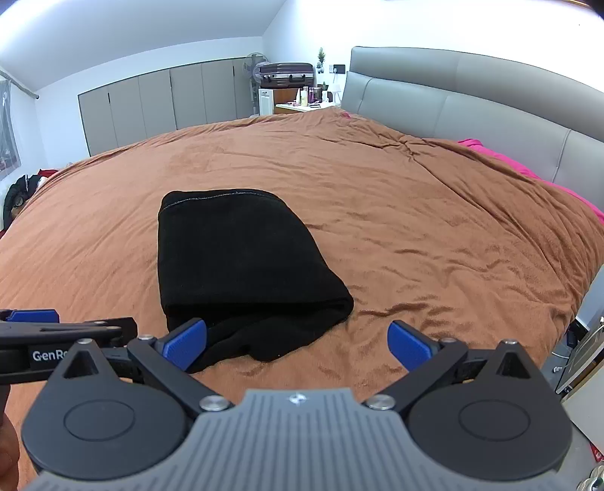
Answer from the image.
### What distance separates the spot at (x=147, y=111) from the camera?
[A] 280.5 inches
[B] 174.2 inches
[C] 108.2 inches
[C] 108.2 inches

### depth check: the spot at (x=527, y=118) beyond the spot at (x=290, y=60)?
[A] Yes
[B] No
[B] No

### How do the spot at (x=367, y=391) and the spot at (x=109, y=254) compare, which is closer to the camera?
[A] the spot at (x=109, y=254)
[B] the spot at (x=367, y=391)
[B] the spot at (x=367, y=391)

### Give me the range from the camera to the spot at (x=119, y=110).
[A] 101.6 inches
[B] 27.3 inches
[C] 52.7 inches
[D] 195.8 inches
[A] 101.6 inches

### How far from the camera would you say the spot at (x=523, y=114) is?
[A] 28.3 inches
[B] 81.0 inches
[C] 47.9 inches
[A] 28.3 inches

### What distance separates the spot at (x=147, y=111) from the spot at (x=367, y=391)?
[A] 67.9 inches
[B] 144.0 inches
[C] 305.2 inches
[B] 144.0 inches

